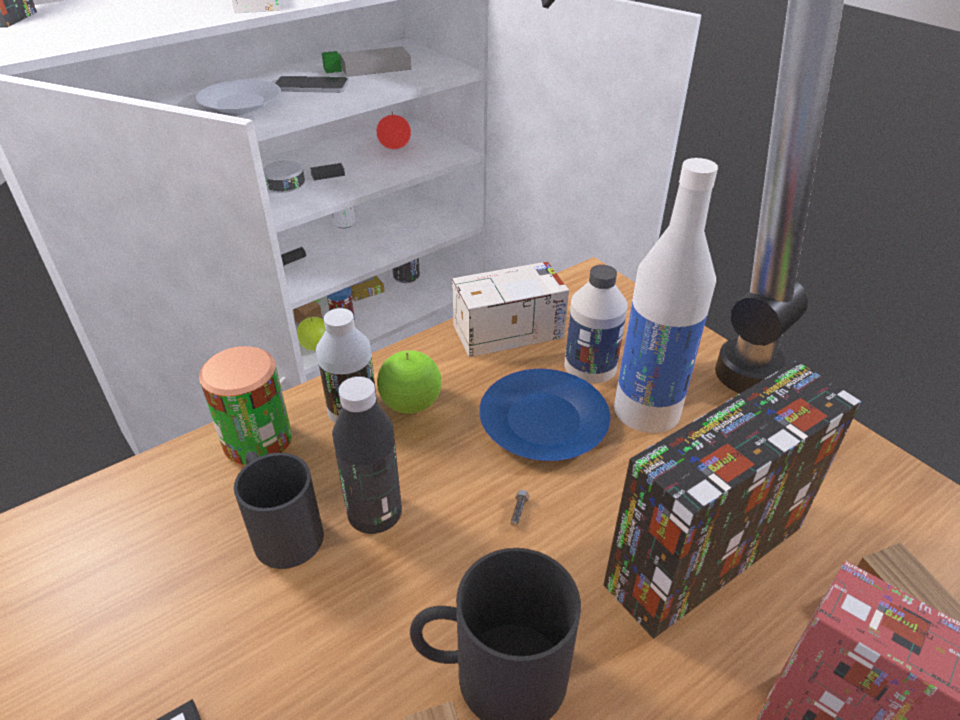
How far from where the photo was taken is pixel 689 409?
0.827 metres

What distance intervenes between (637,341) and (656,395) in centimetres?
6.8

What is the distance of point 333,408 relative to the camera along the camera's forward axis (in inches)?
31.13

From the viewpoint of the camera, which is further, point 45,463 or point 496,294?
point 45,463

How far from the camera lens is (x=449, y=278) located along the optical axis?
6.202ft

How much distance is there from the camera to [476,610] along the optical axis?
1.895 feet

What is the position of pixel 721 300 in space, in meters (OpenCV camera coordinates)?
(0.731, -0.180, 2.159)

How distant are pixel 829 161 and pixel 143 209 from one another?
108.62 inches

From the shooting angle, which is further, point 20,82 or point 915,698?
point 20,82

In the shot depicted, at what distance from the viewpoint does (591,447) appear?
29.95 inches

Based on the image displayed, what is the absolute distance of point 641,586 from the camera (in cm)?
59.5

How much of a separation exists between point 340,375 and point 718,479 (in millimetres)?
402

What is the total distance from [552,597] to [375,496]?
0.623ft

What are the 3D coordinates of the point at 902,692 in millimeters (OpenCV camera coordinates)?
(259, 204, 438)

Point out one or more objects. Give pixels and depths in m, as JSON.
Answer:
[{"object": "bottle", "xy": [342, 357], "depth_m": 0.742}]

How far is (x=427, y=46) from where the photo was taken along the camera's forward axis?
161.7cm

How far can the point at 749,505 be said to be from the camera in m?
0.563

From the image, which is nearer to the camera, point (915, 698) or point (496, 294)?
point (915, 698)
